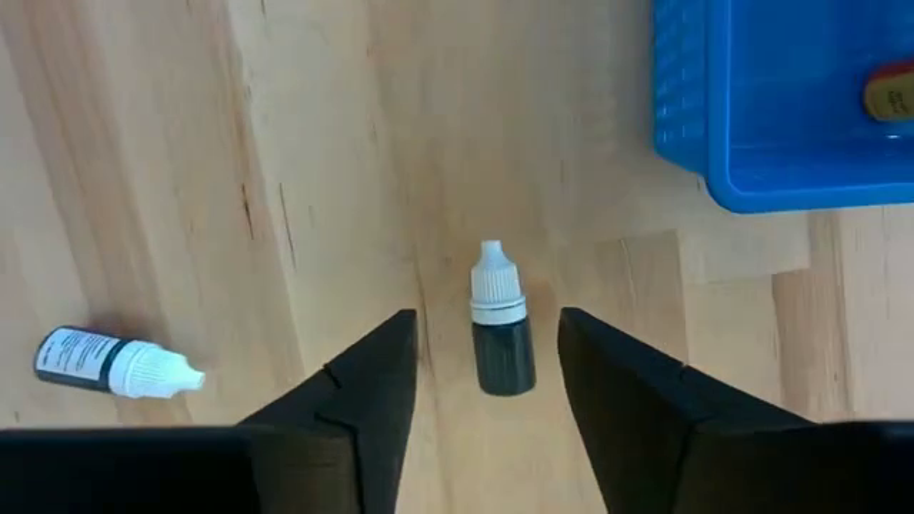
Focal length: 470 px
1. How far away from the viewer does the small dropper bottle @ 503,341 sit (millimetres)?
approximately 142 mm
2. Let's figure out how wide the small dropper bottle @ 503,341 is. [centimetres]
approximately 1.7 cm
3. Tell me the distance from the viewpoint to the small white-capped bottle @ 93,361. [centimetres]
approximately 14.4 cm
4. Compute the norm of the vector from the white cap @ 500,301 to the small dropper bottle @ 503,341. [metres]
approximately 0.012 m
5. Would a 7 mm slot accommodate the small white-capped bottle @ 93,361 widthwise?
no
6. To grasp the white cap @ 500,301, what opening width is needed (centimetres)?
approximately 1.4 cm
